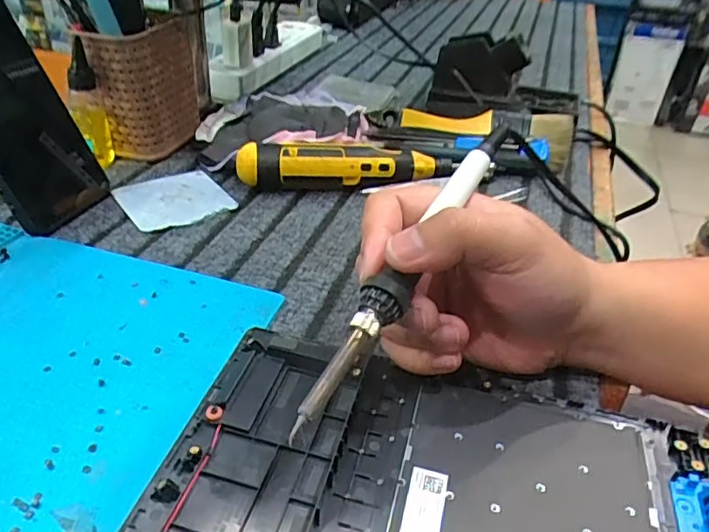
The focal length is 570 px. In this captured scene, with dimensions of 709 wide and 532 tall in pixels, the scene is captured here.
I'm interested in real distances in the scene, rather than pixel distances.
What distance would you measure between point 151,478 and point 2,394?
0.318 ft

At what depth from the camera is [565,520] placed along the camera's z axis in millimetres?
241

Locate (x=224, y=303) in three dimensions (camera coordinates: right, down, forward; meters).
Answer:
(-0.080, 0.023, 0.349)

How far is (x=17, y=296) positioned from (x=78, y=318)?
49 millimetres

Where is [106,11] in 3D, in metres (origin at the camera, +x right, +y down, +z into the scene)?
(-0.195, -0.200, 0.449)

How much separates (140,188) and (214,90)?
9.58 inches

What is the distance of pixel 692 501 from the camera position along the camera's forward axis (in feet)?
0.829

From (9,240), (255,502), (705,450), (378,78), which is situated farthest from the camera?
(378,78)

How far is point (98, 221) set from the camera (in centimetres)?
42.5

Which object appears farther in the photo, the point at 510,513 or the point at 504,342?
the point at 504,342

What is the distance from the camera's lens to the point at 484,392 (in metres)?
0.298

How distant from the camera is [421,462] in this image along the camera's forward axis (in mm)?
259

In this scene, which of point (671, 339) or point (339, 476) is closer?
point (339, 476)

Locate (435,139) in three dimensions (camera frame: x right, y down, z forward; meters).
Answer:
(0.074, -0.117, 0.523)

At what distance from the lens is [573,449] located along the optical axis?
0.892ft

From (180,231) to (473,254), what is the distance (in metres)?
0.246

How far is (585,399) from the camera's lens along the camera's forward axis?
0.304 meters

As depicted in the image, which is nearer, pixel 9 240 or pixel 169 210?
pixel 9 240

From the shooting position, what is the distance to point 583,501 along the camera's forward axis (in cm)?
24.9

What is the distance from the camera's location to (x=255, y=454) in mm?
258

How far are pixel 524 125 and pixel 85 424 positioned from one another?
1.521 feet

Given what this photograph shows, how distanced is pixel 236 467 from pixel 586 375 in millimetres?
195

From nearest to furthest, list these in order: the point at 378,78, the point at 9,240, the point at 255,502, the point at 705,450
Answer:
the point at 255,502, the point at 705,450, the point at 9,240, the point at 378,78
